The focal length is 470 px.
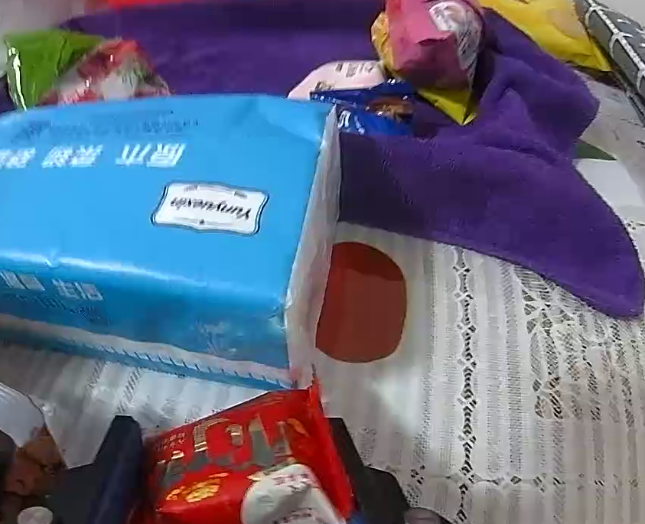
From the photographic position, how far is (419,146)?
16.8 centimetres

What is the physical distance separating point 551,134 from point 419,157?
8.6 cm

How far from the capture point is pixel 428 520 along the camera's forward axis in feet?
0.248

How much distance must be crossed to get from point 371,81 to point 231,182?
5.79 inches

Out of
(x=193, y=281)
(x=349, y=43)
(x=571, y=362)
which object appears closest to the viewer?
(x=193, y=281)

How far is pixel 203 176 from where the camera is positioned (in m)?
0.120

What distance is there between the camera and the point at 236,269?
10.4 centimetres

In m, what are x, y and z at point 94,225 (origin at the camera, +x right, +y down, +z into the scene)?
(-0.058, -0.011, 0.112)

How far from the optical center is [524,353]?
0.152 meters

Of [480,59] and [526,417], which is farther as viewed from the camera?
[480,59]

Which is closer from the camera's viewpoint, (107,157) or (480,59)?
(107,157)

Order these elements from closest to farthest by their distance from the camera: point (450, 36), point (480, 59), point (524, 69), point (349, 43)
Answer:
point (450, 36), point (524, 69), point (480, 59), point (349, 43)

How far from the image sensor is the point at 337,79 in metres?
0.241

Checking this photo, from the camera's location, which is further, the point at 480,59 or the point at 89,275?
the point at 480,59

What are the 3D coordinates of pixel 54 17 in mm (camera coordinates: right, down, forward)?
(-223, -228, 330)

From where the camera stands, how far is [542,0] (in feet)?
1.061

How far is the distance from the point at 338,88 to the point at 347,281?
0.378 ft

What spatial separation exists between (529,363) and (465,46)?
0.150 meters

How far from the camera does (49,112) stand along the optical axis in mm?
154

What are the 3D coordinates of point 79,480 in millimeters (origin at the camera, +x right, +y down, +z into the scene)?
(-47, 43, 77)

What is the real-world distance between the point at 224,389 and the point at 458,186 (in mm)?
110

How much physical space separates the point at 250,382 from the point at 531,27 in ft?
1.099

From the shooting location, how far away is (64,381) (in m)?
0.142
